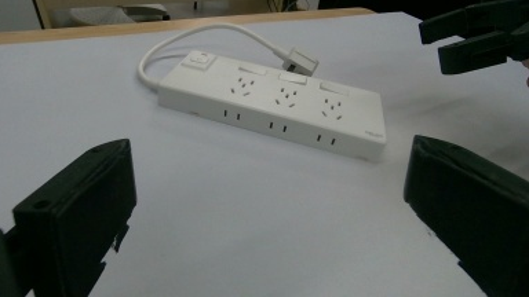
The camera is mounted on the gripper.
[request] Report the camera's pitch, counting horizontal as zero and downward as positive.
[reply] 42 deg
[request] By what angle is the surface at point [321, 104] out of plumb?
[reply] 89 deg
